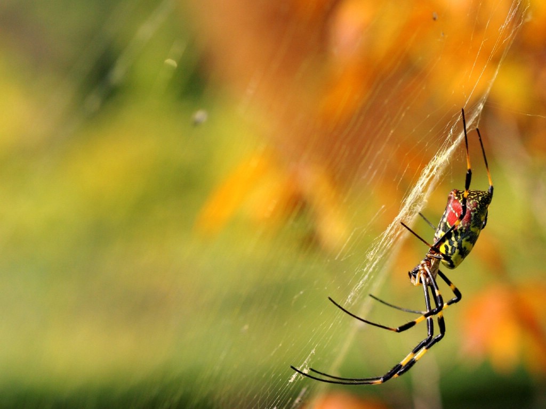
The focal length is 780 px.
Prompt: Can you estimate how far the spider near column 428, row 270 is from the surface at column 356, row 120?
Response: The spider near column 428, row 270 lies at a distance from the surface at column 356, row 120 of about 4.7 centimetres.

Prompt: Can you estimate how far the surface at column 342, row 297 is from the surface at column 342, row 96?
Response: The surface at column 342, row 297 lies at a distance from the surface at column 342, row 96 of about 6.1 centimetres.

Prompt: Looking at this photo, what's the depth of the surface at column 356, row 120?
Response: The z-distance from the camera to the surface at column 356, row 120 is 22.2 centimetres.

